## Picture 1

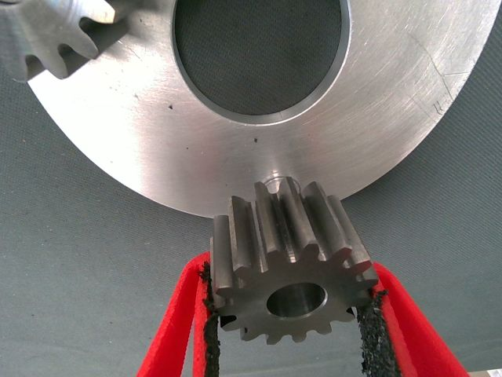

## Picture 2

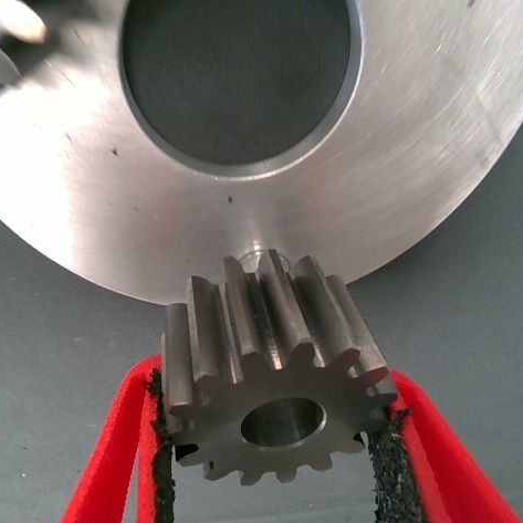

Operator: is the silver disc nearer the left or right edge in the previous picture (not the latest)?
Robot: Left
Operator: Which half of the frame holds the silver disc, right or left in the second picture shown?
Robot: Left
